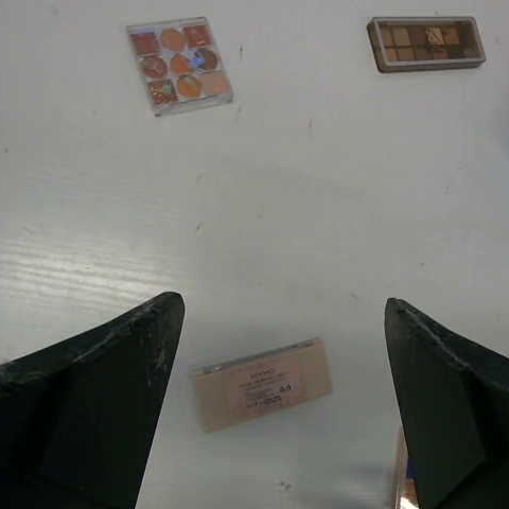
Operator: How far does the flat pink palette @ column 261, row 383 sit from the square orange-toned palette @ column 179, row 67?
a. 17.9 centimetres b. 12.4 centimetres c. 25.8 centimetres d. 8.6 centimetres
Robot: c.
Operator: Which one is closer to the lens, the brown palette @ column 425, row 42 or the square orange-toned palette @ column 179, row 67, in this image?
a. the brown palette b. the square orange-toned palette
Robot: b.
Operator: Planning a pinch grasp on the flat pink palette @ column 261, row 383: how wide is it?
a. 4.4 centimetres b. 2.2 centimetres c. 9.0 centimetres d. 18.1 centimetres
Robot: a.
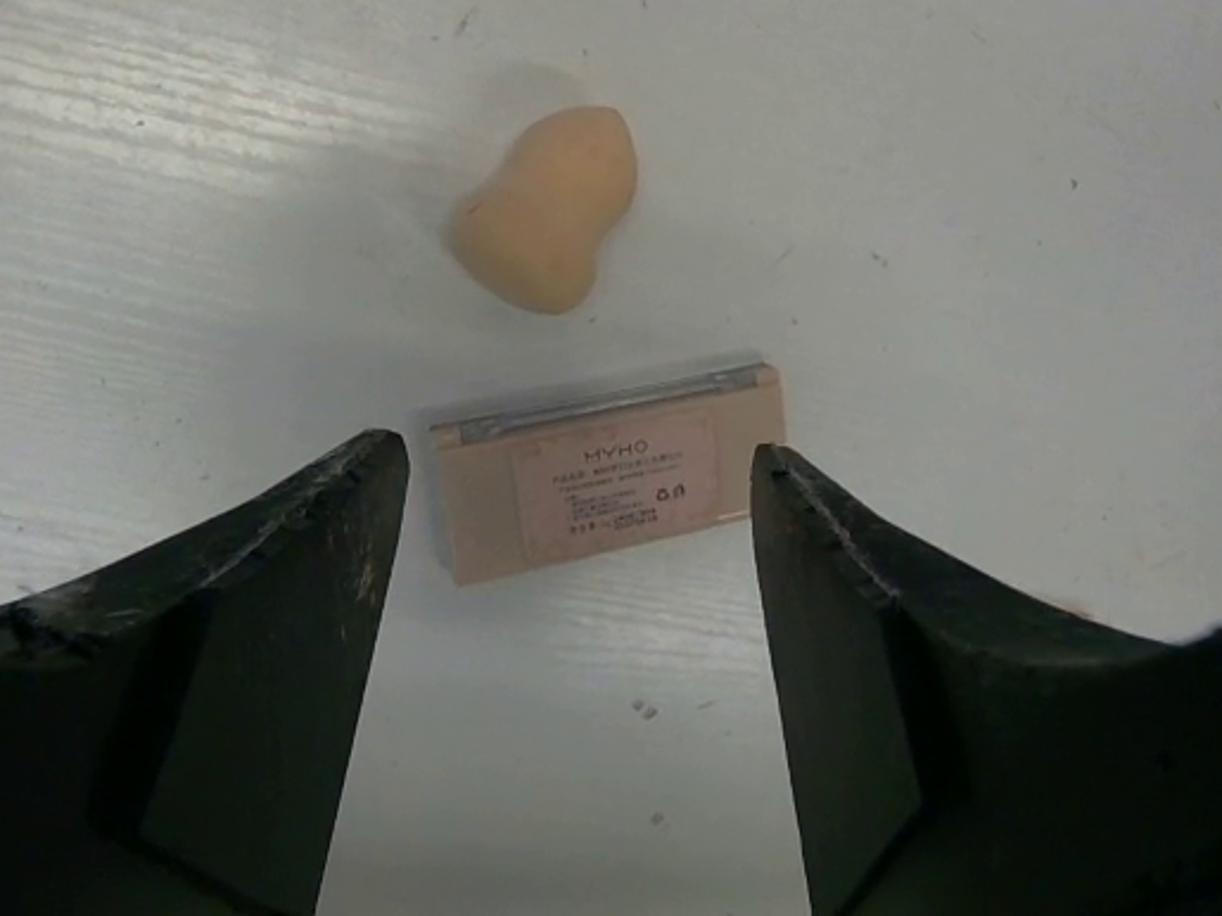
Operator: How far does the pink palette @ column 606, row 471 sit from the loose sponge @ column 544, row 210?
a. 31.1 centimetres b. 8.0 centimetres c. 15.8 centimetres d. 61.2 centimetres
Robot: b.
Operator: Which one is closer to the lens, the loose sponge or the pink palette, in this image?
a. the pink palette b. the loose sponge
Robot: b.
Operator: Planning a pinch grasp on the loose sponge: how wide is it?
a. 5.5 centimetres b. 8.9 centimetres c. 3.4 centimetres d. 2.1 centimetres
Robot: c.
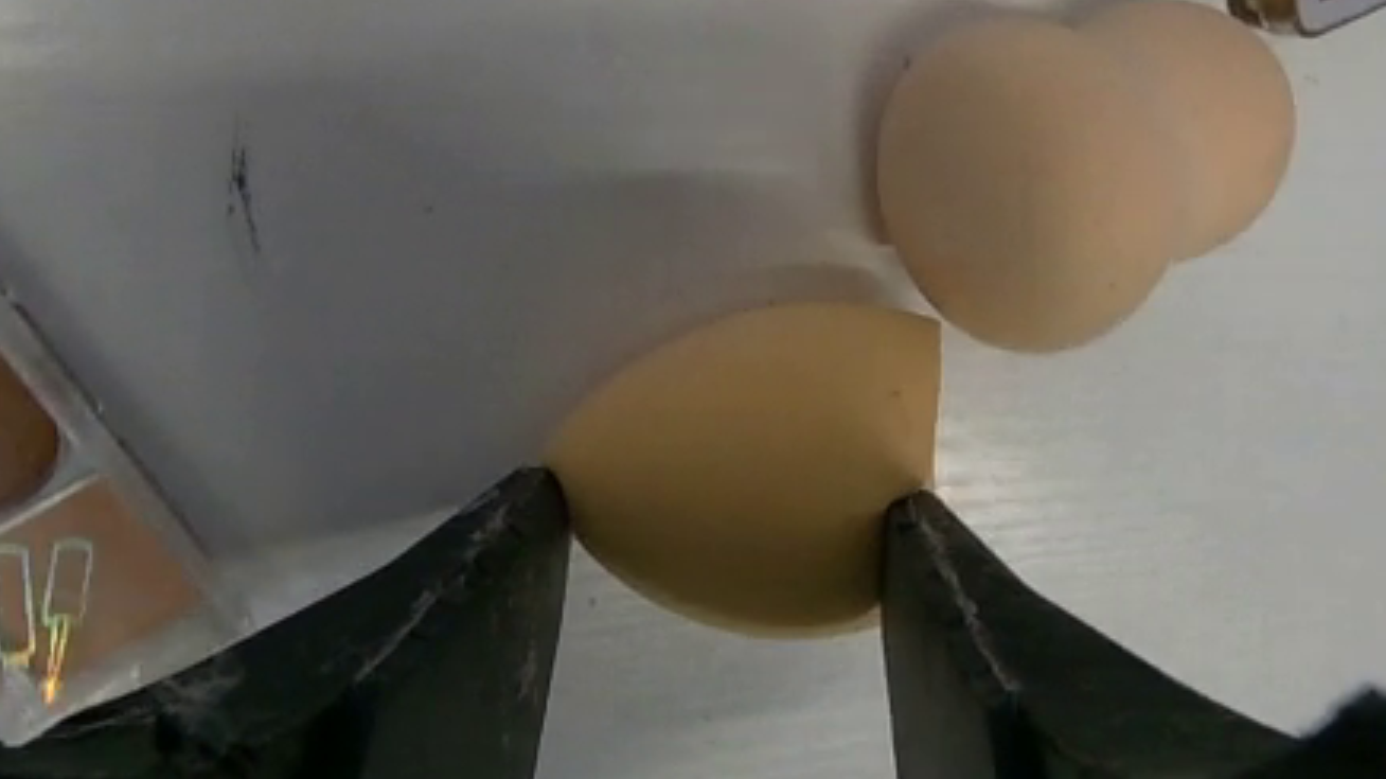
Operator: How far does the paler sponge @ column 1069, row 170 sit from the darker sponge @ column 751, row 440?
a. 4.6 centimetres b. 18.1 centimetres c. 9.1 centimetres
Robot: a.
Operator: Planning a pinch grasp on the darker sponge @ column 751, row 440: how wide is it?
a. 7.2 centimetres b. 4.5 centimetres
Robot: b.
